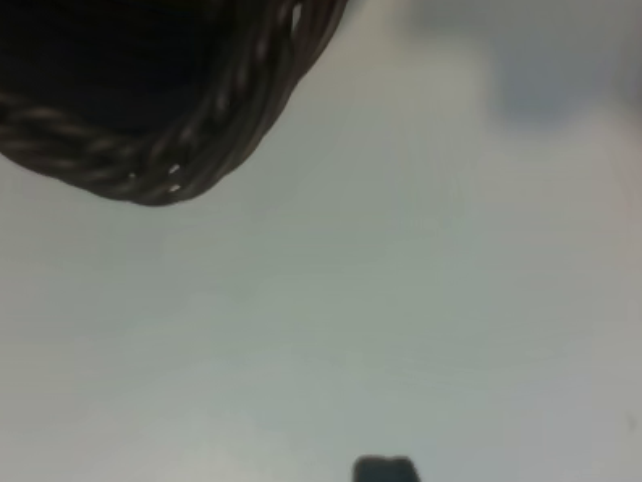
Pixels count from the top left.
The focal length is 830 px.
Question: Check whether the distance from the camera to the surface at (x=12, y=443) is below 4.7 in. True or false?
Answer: False

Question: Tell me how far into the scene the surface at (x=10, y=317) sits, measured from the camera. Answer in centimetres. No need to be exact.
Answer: 21

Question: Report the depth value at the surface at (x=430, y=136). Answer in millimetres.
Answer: 211

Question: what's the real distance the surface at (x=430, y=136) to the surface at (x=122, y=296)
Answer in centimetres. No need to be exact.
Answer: 9

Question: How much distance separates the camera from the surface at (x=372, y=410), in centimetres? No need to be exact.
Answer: 21

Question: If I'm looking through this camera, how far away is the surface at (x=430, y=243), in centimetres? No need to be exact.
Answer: 21

